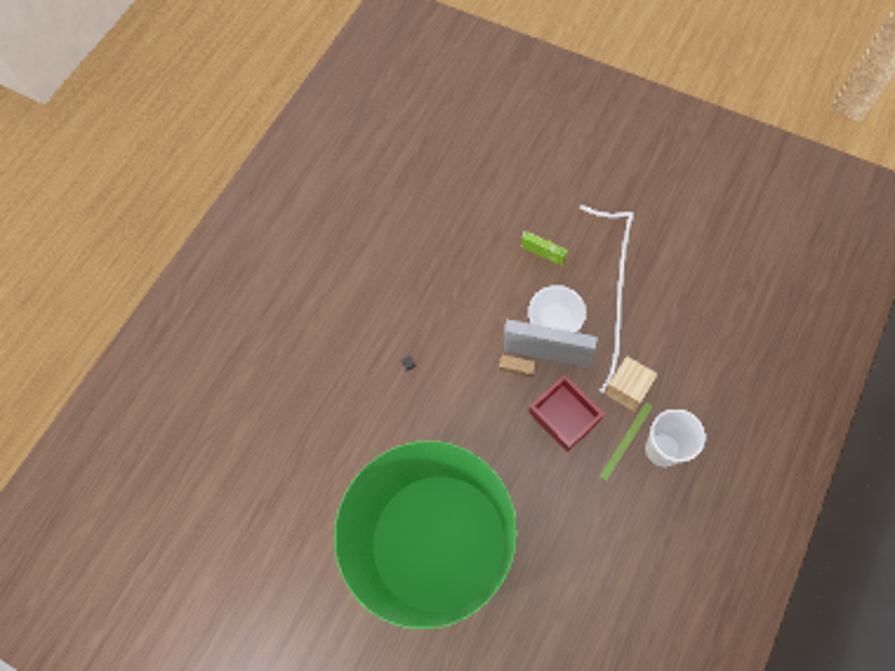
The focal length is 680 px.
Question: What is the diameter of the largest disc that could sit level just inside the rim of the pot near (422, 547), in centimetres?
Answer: 22.1

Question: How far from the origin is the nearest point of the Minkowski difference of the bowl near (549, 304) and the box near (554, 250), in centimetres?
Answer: 5.2

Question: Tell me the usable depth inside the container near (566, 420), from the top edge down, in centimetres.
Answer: 3.4

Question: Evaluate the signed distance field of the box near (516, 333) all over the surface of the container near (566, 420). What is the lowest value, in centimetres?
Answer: 3.1

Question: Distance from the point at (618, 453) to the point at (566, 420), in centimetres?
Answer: 9.2

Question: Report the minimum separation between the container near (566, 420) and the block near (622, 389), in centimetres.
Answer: 3.4

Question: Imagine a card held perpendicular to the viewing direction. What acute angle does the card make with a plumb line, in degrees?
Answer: 68

